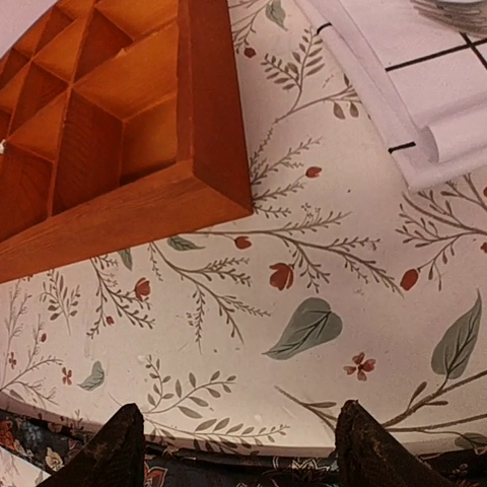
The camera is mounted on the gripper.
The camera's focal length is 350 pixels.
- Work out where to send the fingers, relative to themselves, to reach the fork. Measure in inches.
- Right by 4.8 in, then up by 5.4 in, then forward by 3.4 in
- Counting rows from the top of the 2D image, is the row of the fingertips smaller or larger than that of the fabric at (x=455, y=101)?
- Larger
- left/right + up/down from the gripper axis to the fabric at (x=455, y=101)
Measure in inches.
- Right by 3.6 in, then up by 3.6 in
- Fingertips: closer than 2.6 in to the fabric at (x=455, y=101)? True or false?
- False
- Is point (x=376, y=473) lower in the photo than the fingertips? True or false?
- True
